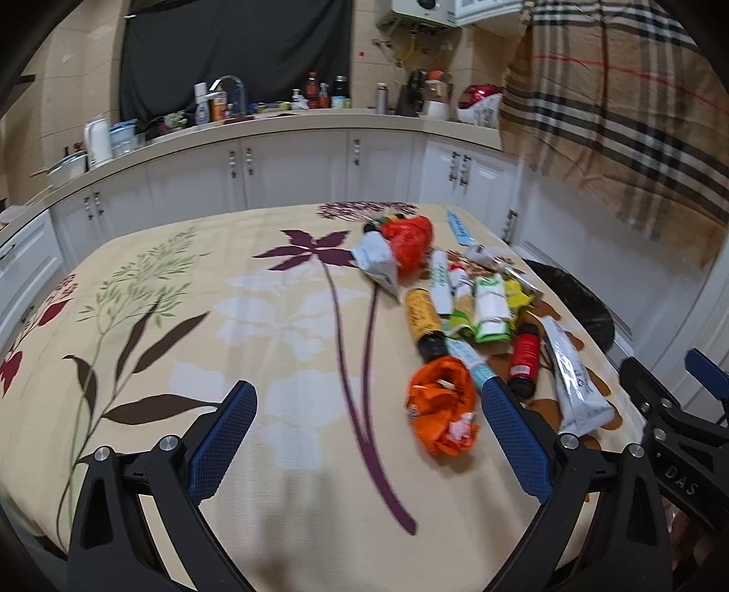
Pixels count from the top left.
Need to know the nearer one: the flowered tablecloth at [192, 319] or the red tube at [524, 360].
That's the red tube.
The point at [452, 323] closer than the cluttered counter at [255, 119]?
yes
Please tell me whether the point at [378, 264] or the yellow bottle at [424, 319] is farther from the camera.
The more distant is the point at [378, 264].
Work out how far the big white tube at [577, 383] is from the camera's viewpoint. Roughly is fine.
The camera is 6in from the big white tube at [577, 383].
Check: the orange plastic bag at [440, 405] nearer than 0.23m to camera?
yes
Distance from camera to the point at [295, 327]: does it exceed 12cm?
yes
